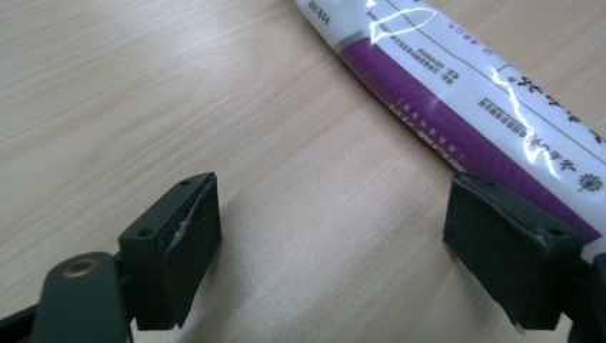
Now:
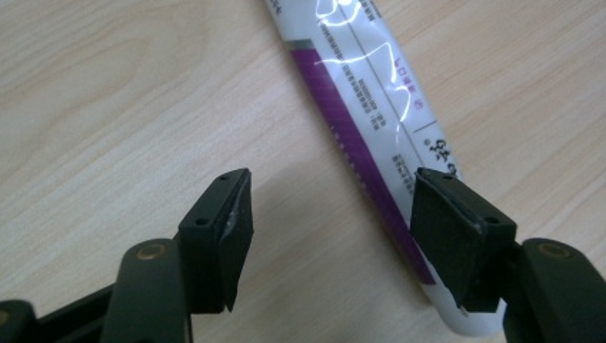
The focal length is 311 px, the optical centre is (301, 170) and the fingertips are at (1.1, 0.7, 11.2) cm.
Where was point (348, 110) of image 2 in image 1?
[413, 77]
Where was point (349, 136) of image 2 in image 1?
[421, 100]
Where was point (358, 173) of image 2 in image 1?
[441, 137]
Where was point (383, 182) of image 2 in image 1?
[477, 132]
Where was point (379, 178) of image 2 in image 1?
[472, 131]
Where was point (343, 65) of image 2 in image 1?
[395, 39]
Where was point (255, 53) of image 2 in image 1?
[308, 67]
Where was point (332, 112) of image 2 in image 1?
[396, 85]
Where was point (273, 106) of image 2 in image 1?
[330, 106]
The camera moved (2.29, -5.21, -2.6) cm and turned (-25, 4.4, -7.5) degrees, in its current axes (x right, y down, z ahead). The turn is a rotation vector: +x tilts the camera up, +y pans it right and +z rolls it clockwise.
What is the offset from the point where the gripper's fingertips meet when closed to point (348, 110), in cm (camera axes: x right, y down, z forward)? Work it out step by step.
Match in image 1: (413, 77)
Lens distortion: small
Without the rotation = (413, 77) rotated by (25, -4.4, 7.5) degrees = (435, -80)
Shift in y = -80 - 110 = -190 px
Pixels from centre = -80 - 170 = -250 px
Depth = (focal length * move down - pixels from centre * move ahead) / shift = (311 * (-5.21) - (-250) * (-2.6)) / (-190) = (-1620.31 - 650) / (-190) = -2270.31 / (-190) = 11.9 cm
Right of the camera = (x - centre x) * depth / focal length = (348 - 301) * 11.9 / 311 = 1.8 cm
Down from the camera = (y - centre y) * depth / focal length = (110 - 170) * 11.9 / 311 = -2.3 cm
From the fingertips = (right, down, depth) - fingertips = (1.8, -2.3, 11.9) - (1.1, 0.7, 11.2) = (0.7, -3.0, 0.7) cm
Would closing now pinch that exact spot? no
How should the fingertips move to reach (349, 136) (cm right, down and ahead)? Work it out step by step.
Match in image 1: (421, 100)
Lens distortion: small
Without the rotation = (421, 100) rotated by (25, -4.4, 7.5) degrees = (436, -44)
Shift in y = -44 - 136 = -180 px
Pixels from centre = -44 - 170 = -214 px
Depth = (focal length * move down - pixels from centre * move ahead) / shift = (311 * (-5.21) - (-214) * (-2.6)) / (-180) = (-1620.31 - 556.4) / (-180) = -2176.71 / (-180) = 12.1 cm
Right of the camera = (x - centre x) * depth / focal length = (349 - 301) * 12.1 / 311 = 1.9 cm
Down from the camera = (y - centre y) * depth / focal length = (136 - 170) * 12.1 / 311 = -1.3 cm
From the fingertips = (right, down, depth) - fingertips = (1.9, -1.3, 12.1) - (1.1, 0.7, 11.2) = (0.8, -2.0, 0.9) cm
Would closing now pinch that exact spot? maybe
